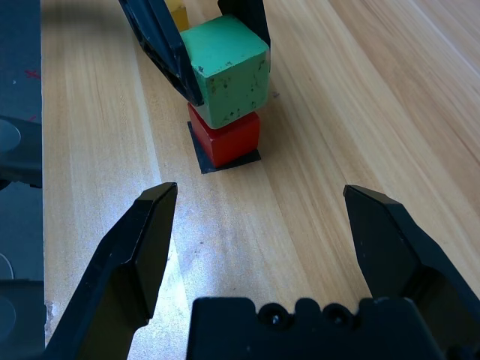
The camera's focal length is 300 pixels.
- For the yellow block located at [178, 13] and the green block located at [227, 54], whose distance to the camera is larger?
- The yellow block.
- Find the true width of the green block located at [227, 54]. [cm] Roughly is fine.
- Approx. 4 cm.
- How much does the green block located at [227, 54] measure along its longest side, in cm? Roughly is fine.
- Approx. 6 cm.
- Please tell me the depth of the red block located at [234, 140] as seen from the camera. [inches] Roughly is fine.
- Approx. 9 in.
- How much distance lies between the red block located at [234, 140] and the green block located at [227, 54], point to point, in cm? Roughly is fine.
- Approx. 7 cm.
